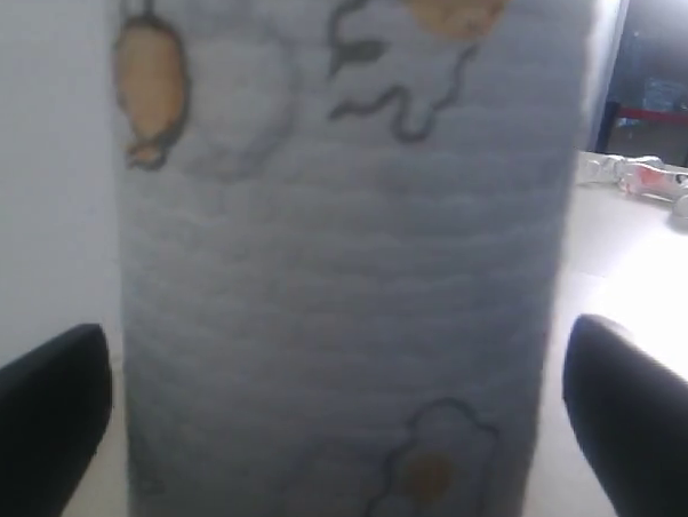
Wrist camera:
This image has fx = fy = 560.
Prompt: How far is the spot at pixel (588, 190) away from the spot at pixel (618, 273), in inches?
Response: 21.2

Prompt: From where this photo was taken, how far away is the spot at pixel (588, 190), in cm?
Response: 115.8

